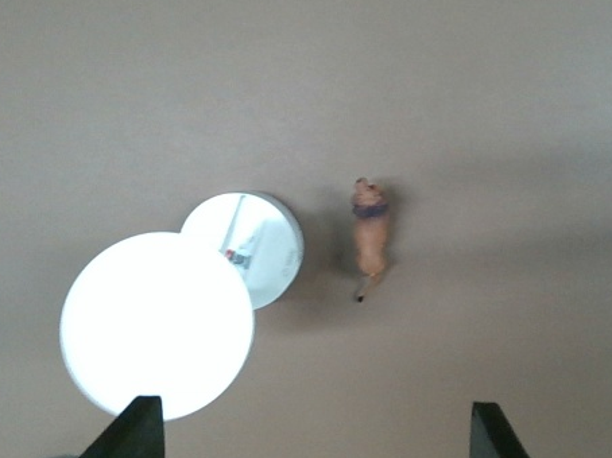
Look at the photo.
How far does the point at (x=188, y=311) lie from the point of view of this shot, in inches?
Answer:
12.9 in
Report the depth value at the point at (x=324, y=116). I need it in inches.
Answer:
20.5 in
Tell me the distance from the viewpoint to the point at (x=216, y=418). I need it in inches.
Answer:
22.9 in
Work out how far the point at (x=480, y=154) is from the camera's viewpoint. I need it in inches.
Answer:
19.9 in
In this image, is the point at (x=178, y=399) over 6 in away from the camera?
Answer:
yes
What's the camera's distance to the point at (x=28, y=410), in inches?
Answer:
24.1 in
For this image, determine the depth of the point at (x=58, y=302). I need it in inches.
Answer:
23.2 in
